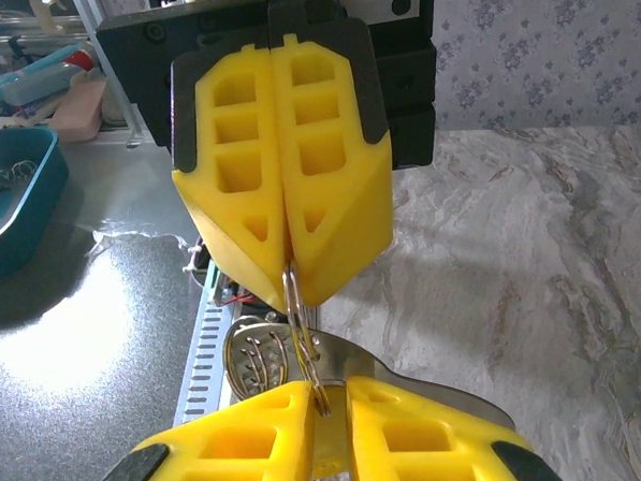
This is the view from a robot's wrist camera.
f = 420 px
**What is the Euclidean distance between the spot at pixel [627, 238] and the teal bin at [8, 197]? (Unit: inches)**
32.7

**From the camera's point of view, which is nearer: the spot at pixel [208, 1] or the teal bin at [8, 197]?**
spot at pixel [208, 1]

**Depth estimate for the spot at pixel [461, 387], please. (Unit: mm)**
389

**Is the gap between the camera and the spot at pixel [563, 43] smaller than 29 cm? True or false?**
False.

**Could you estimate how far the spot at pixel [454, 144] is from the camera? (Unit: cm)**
64.7

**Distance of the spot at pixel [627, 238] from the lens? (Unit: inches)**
19.7

